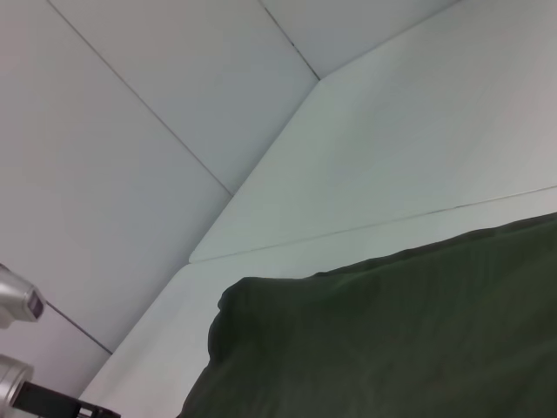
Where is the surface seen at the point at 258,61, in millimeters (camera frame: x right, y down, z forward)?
(-56, -346, 1219)

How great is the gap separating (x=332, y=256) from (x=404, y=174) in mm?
137

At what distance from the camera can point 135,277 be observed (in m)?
0.976

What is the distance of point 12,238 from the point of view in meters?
0.861

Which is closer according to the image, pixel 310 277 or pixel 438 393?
pixel 438 393

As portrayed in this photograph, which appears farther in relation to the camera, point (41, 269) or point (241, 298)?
point (41, 269)

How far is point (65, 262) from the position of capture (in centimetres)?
90.6

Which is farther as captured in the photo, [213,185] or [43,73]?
[213,185]

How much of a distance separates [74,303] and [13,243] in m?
0.139

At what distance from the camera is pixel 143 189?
3.321 ft

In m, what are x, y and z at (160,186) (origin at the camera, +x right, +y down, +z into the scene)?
(-0.241, -0.048, 1.037)

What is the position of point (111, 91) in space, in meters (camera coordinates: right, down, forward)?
(-0.323, -0.225, 1.002)

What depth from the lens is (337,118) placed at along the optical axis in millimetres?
1003

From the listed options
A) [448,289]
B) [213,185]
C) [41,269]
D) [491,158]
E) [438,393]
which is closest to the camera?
[438,393]

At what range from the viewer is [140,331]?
35.44 inches

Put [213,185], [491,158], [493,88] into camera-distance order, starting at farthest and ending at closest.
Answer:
[213,185] → [493,88] → [491,158]

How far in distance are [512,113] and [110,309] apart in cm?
71.7

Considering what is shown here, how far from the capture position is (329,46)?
122.3 cm

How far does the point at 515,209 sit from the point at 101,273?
2.355ft

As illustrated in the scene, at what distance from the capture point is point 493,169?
0.528m

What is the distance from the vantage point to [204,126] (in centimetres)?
111.7

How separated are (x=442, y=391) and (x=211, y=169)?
32.24 inches

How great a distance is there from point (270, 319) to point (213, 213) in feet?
1.802
